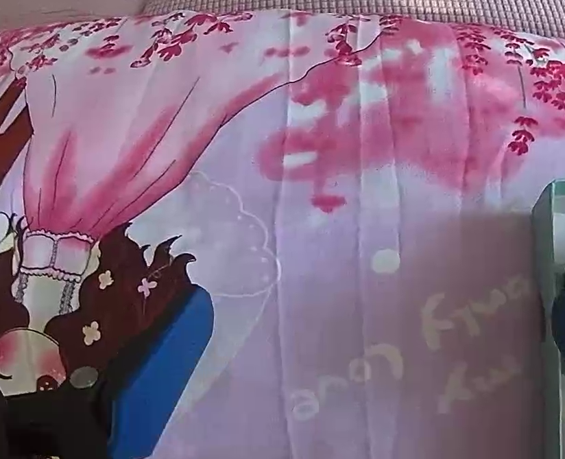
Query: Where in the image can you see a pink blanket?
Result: (313, 248)
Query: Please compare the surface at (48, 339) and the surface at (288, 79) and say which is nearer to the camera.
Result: The surface at (48, 339)
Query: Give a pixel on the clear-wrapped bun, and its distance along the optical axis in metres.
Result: Clear-wrapped bun not found
